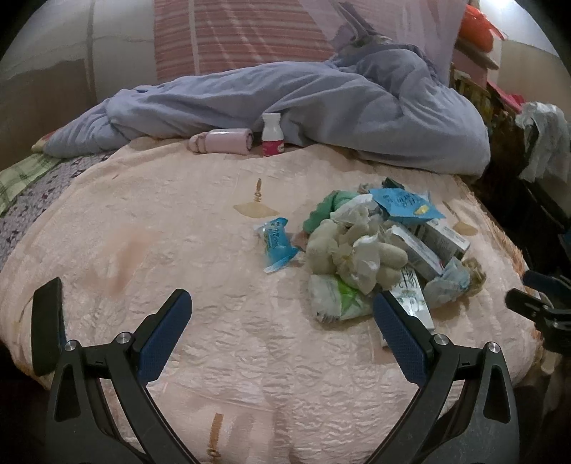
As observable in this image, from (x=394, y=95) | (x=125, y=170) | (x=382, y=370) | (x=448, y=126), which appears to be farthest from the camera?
(x=125, y=170)

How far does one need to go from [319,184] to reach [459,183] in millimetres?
336

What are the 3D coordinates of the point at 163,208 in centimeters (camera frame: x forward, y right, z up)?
(33.8, -20.4, 4.1)

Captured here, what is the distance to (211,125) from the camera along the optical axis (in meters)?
0.492

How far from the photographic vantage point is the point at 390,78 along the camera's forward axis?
1.236ft

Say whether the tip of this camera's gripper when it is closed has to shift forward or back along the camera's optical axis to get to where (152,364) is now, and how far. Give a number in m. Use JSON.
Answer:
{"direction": "back", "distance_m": 0.068}

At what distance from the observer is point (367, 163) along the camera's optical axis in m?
0.456

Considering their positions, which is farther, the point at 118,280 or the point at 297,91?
the point at 297,91

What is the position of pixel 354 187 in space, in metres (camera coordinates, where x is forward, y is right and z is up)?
(0.403, 0.140, 0.087)

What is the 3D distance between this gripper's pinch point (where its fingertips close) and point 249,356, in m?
0.098

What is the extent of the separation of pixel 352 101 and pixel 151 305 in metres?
0.489

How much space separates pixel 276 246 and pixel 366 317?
5.30 inches

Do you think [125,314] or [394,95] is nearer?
[125,314]

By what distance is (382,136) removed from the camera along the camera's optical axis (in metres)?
0.377

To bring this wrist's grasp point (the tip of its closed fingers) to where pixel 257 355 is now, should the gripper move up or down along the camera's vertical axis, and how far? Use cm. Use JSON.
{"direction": "down", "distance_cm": 7.9}

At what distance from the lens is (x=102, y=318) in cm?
17.8

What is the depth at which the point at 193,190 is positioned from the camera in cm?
37.7

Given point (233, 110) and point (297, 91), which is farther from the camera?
point (233, 110)

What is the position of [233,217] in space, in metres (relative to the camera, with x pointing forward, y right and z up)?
(0.335, -0.076, 0.024)

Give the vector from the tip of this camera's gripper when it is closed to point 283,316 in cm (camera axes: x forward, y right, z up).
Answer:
(8.3, 0.1, -5.1)

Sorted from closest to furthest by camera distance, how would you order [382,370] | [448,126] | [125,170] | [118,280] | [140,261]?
[382,370] < [118,280] < [140,261] < [448,126] < [125,170]

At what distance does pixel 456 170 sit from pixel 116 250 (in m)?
0.676

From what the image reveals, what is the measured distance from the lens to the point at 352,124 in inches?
15.75

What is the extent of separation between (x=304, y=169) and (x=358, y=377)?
1.241ft

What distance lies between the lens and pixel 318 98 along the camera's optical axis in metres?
0.388

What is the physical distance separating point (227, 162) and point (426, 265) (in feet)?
1.352

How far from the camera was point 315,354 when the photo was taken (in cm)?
18.2
